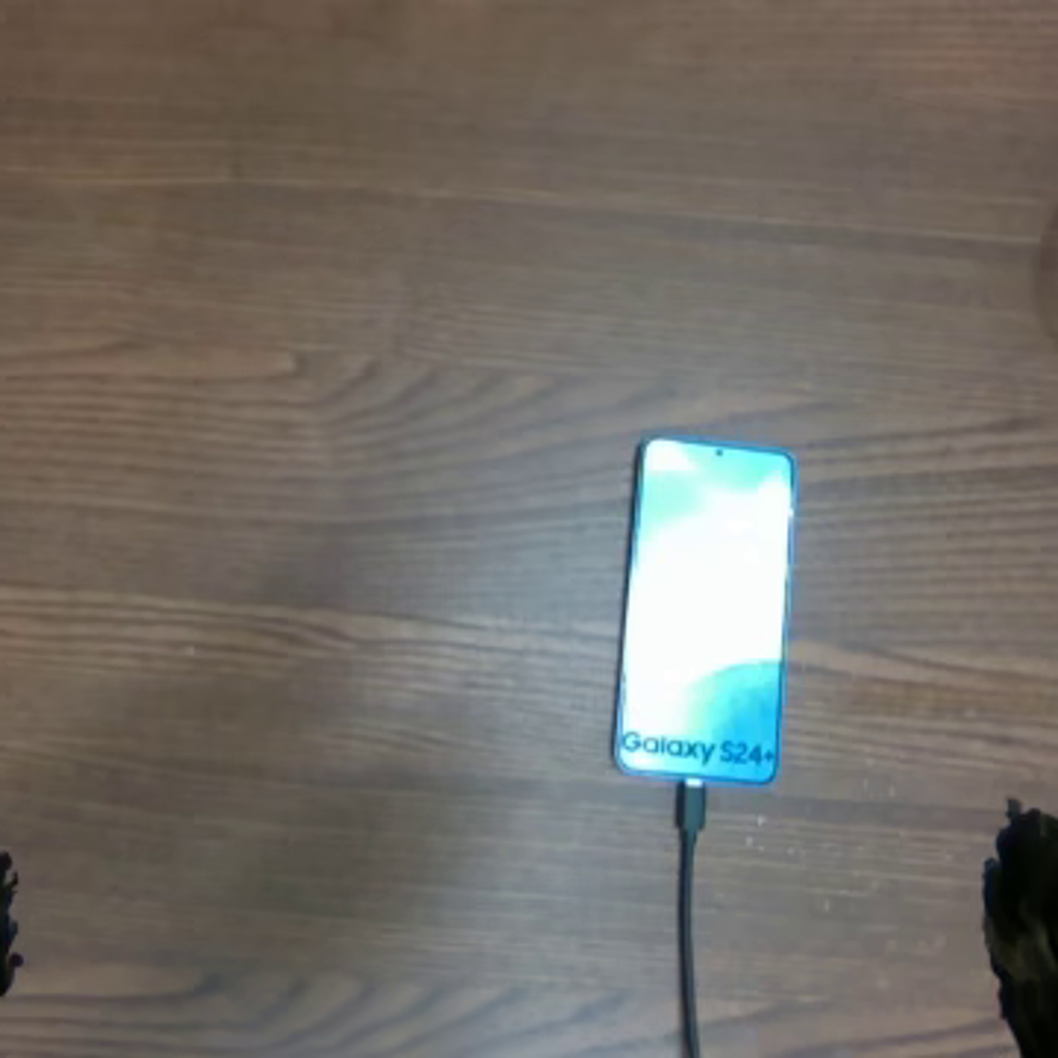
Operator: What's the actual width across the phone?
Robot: 2.9 inches
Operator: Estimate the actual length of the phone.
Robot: 6.1 inches
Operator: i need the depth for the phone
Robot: 17.8 inches
